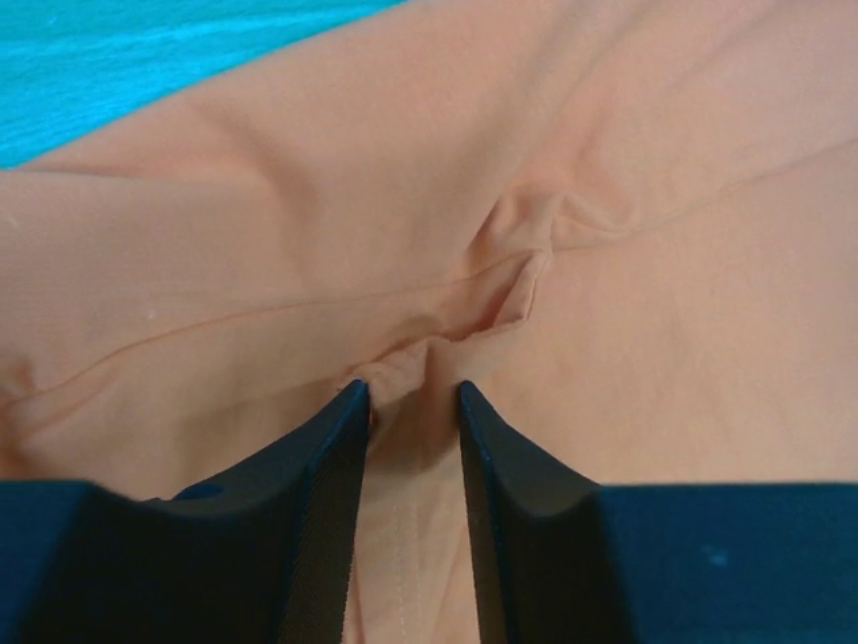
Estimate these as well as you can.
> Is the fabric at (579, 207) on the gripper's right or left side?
right
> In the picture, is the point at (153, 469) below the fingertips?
Yes.
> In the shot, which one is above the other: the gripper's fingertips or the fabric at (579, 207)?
The fabric at (579, 207) appears above the gripper's fingertips in the shot.
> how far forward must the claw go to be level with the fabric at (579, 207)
5.4 cm in the pointing direction.
